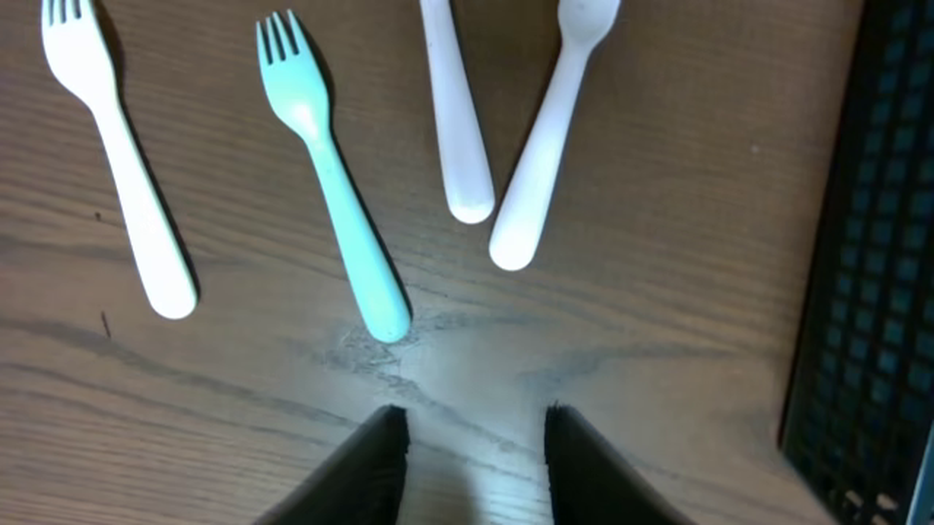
Question: How far does the TCP still need to travel forward to reach the level of the teal fork at (294, 82)?
[A] 81 mm
[B] 277 mm
[C] 511 mm
[D] 150 mm
Answer: [D]

Question: Is the white fork at (73, 38) leftward or rightward of the gripper?
[A] left
[B] right
Answer: [A]

Question: Camera frame question: should the TCP go up or down to point at the white fork at (73, 38)?
[A] up
[B] down
Answer: [A]

Question: How far off are the gripper fingertips from the white spoon at (514, 234)?
[A] 870 mm
[B] 139 mm
[C] 472 mm
[D] 256 mm
Answer: [B]

Question: What planar nudge makes the fingers point straight at the teal fork at (294, 82)?
[A] 77 mm to the right, 52 mm down
[B] 77 mm to the left, 52 mm up
[C] 77 mm to the right, 52 mm up
[D] 77 mm to the left, 52 mm down
Answer: [B]

